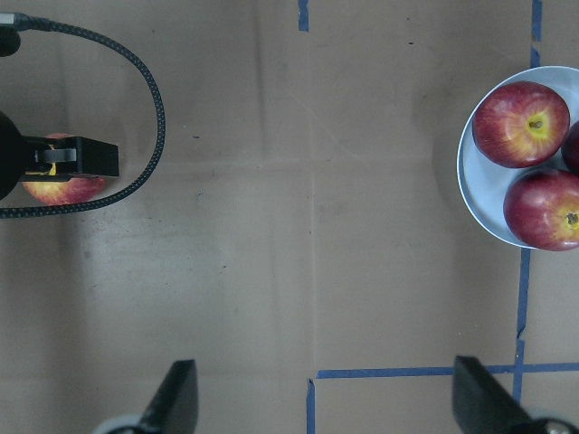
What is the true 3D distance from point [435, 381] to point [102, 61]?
about 0.500 m
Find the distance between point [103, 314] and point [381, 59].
about 0.404 m
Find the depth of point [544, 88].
about 0.367 m
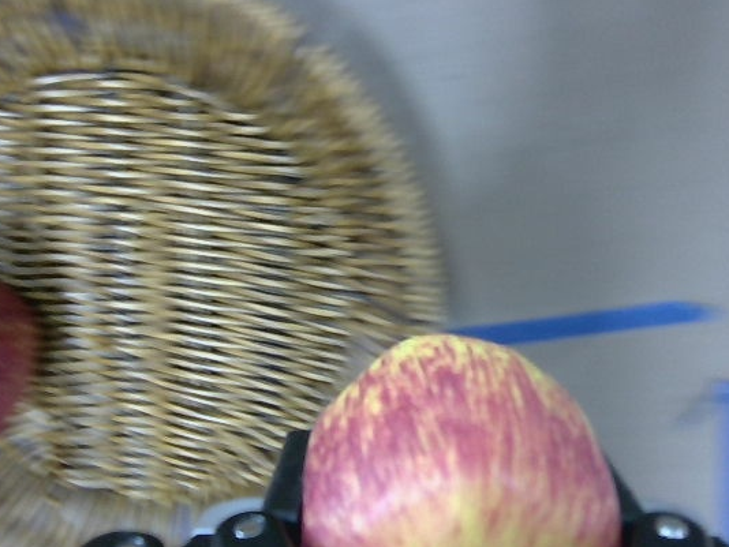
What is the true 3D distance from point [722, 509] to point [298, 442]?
about 0.238 m
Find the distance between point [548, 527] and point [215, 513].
about 0.220 m
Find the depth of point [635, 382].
about 0.268 m
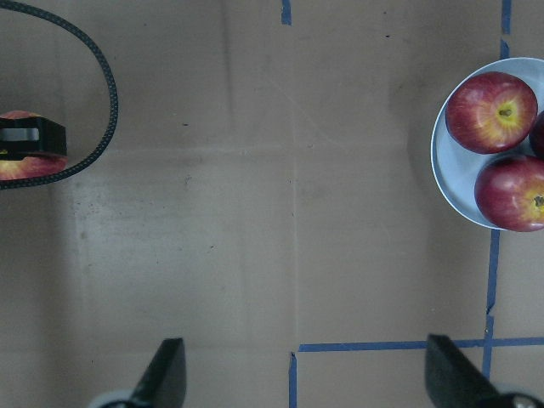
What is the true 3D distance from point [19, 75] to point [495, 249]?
about 0.571 m
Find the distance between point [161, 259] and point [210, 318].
about 0.091 m
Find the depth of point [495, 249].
about 0.458 m
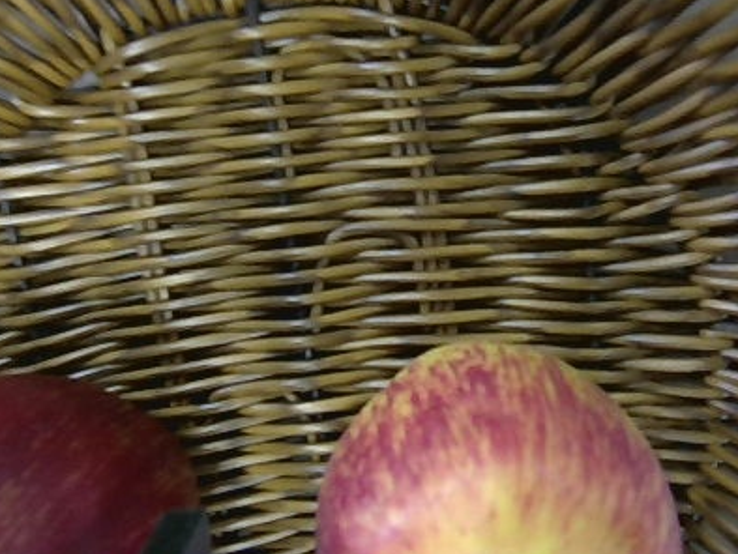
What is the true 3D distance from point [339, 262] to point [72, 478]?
about 0.078 m
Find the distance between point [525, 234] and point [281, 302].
about 0.061 m
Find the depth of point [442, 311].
about 0.212 m
